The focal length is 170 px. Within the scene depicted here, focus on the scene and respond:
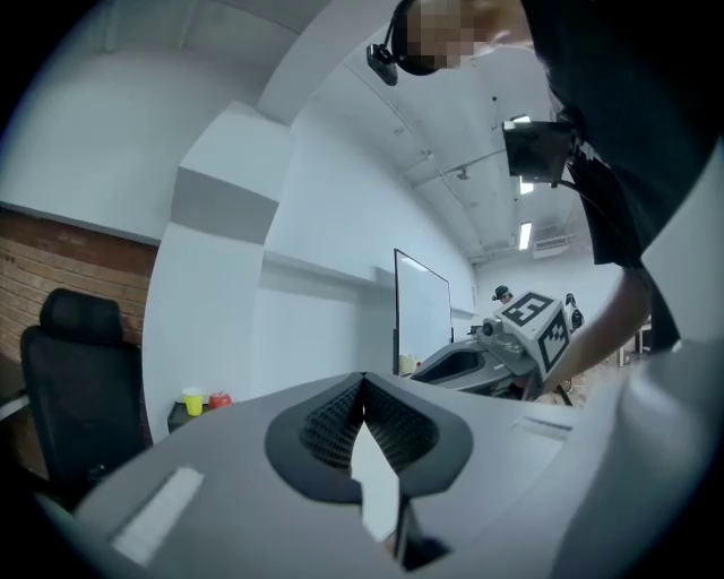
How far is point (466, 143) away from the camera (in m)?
1.398

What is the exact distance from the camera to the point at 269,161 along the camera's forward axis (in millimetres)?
534

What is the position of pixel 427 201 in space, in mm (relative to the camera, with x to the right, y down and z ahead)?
(883, -1196, 2110)

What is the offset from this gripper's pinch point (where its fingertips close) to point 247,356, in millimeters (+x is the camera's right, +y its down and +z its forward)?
(-446, 205, 445)

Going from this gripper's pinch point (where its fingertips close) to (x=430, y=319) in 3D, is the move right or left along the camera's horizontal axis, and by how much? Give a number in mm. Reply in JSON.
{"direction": "right", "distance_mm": 574}

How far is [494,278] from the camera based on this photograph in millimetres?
3524

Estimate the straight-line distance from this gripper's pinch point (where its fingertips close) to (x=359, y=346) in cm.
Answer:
108.6

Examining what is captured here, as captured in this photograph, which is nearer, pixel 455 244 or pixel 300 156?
pixel 300 156

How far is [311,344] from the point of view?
0.898 metres

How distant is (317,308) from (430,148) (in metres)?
2.051

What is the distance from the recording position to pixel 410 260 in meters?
1.247

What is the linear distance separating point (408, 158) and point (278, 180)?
1.778 meters

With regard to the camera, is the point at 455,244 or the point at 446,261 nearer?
the point at 446,261

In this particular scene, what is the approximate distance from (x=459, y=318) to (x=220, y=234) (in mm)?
3201

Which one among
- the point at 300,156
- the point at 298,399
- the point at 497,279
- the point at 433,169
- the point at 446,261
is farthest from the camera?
the point at 497,279

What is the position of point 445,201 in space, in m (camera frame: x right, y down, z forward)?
(1.216, -1.286, 2.214)

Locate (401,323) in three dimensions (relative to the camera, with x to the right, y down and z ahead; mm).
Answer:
(247, 224, 1067)

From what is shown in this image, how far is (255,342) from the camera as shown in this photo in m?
0.694

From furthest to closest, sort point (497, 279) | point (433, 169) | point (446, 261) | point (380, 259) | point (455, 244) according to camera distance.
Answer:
point (497, 279), point (455, 244), point (446, 261), point (433, 169), point (380, 259)

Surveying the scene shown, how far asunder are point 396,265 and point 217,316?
99.9 centimetres

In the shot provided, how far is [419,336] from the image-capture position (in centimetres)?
121.7

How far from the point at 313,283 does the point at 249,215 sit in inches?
19.43

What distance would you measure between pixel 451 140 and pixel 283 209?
6.532 ft

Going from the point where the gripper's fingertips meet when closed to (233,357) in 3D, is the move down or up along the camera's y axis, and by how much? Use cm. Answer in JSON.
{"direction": "down", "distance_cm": 20.2}

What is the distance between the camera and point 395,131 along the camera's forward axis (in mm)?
1369

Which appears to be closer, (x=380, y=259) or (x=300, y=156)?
(x=300, y=156)

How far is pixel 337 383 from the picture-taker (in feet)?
0.292
